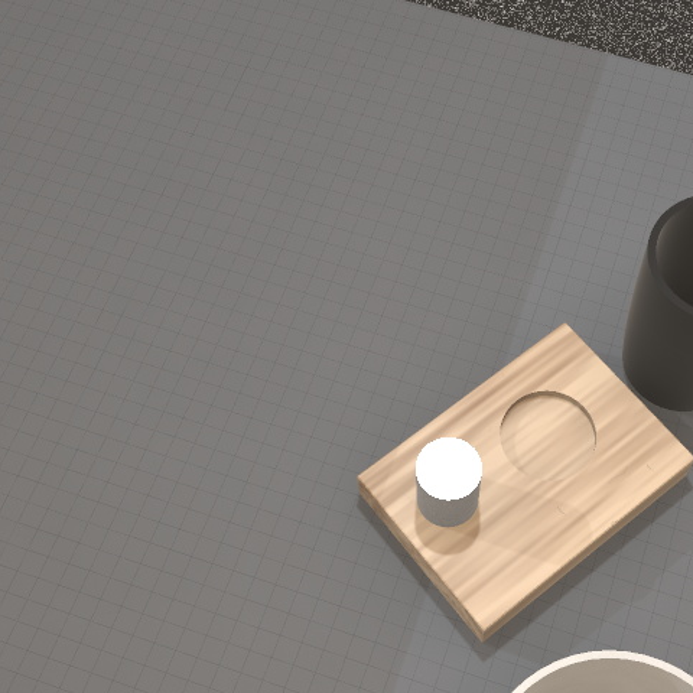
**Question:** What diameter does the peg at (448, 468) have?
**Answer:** About 24 mm.

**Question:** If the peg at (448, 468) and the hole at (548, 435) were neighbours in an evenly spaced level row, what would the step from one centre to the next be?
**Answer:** About 47 mm.

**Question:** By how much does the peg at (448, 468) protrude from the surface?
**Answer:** About 32 mm.

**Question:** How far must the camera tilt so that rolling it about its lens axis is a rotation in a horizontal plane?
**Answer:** About 26°.

